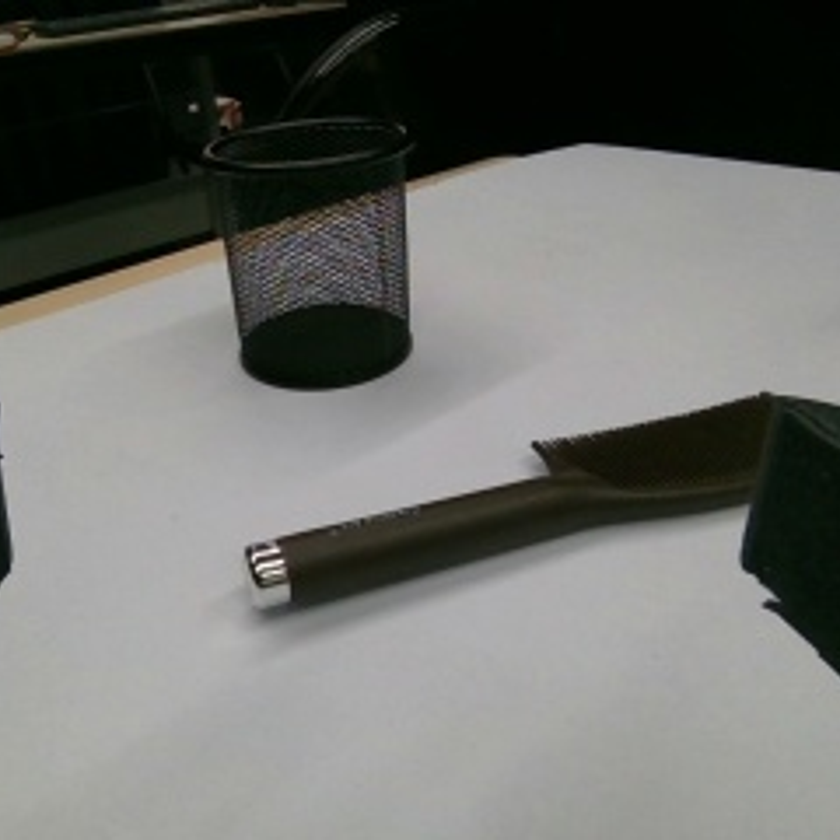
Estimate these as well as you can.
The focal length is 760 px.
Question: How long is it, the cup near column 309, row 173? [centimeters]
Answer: 12

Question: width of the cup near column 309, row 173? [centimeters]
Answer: 7

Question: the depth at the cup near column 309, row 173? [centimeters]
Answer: 29

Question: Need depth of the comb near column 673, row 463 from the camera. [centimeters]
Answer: 26

